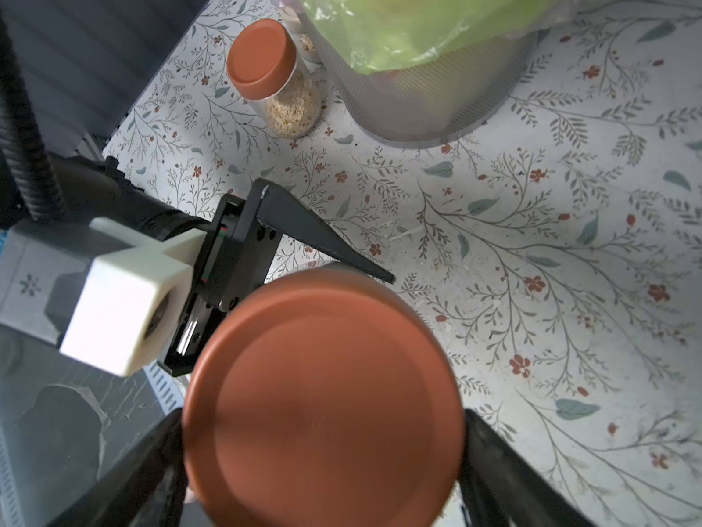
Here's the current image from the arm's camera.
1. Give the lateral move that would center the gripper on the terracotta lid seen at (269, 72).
6.6cm left
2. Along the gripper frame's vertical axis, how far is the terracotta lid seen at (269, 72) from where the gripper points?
11.3cm up
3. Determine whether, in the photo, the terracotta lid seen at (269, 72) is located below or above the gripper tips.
above
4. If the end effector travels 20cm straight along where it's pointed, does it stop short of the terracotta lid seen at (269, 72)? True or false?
true
